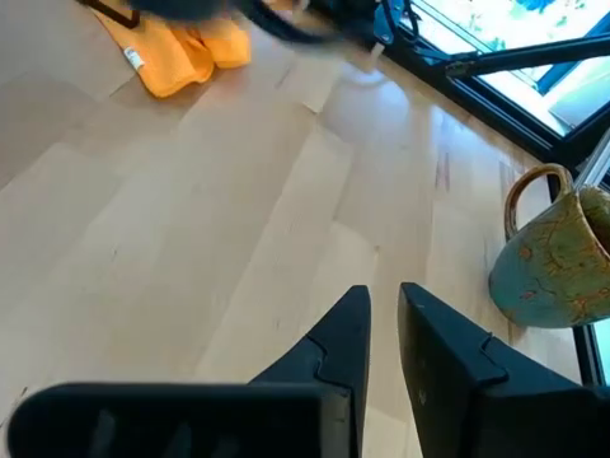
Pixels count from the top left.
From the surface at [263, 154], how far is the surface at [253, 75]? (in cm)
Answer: Around 9.7 centimetres.
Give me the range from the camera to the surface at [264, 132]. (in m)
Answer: Around 0.357 metres.
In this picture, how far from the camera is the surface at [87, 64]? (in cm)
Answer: Around 31.5 centimetres.
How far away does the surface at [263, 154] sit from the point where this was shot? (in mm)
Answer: Around 343 millimetres.
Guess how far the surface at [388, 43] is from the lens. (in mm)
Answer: Around 512 millimetres.
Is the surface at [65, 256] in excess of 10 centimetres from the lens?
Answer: Yes.
